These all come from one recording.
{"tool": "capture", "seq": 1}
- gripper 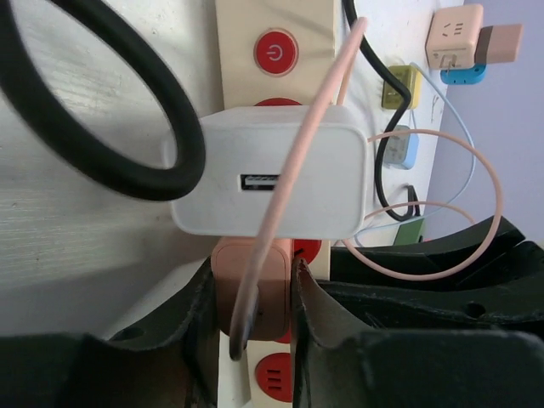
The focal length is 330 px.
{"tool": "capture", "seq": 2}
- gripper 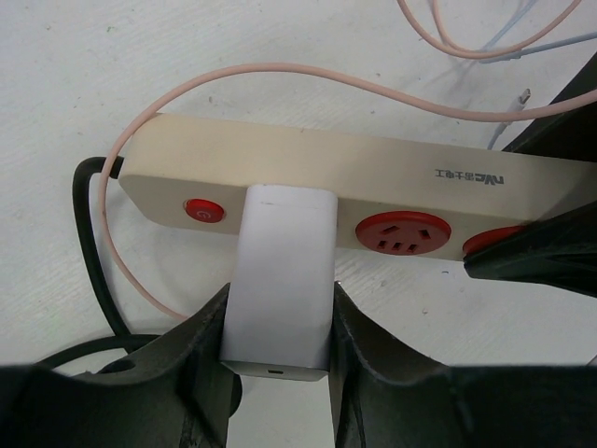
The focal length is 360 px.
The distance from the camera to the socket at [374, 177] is 12.9 cm.
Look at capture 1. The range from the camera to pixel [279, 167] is 9.3 cm.
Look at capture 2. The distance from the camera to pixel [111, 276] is 20.7 cm.
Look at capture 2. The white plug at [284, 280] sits 10.6 cm from the camera.
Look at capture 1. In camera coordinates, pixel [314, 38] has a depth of 12.8 cm.
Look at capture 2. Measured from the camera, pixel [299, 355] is 9.9 cm away.
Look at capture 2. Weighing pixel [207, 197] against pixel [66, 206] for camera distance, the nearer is pixel [207, 197].
